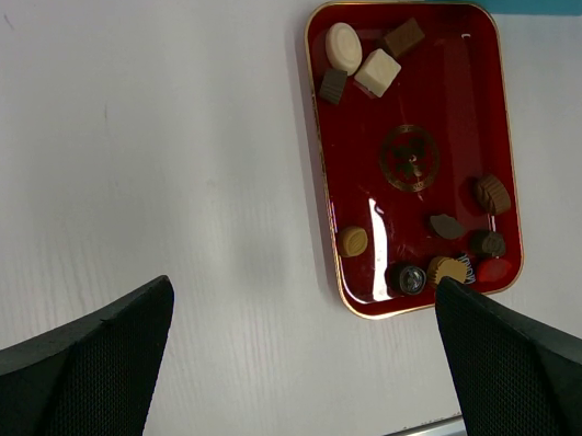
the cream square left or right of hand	right
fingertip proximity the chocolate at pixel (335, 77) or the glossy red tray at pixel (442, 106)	the chocolate
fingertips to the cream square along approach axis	220 mm
